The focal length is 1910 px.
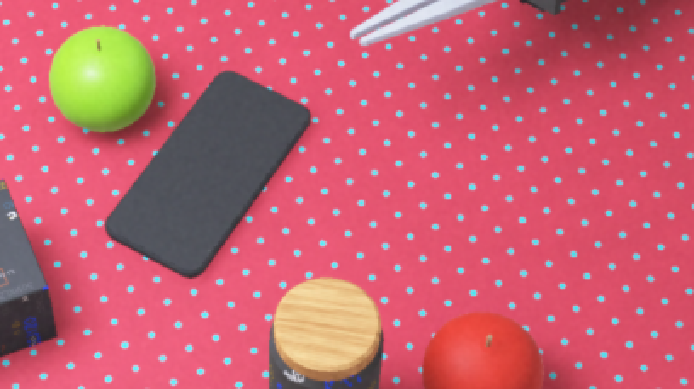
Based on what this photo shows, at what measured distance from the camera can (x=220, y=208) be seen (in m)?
1.213

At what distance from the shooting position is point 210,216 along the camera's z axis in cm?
120.9

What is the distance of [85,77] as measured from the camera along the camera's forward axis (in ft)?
3.944

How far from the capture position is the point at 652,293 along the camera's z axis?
1201 millimetres

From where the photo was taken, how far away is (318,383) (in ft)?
3.415

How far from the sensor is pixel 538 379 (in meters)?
1.112

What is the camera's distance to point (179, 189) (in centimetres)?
121.9

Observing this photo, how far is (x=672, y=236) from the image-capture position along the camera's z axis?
4.014ft

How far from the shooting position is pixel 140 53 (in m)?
1.220
